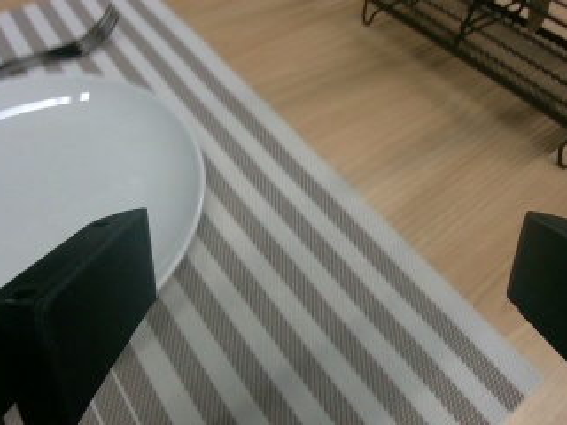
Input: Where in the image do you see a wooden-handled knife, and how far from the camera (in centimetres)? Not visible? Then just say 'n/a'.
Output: n/a
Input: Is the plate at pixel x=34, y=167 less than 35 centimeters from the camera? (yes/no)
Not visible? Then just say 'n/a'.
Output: yes
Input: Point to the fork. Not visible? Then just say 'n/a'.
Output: x=55, y=54
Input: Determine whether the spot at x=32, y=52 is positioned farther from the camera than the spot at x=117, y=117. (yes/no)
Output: yes
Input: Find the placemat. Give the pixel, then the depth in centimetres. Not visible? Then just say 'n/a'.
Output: x=319, y=293, 20.3 centimeters
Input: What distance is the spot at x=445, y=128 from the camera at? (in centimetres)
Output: 27.0 centimeters
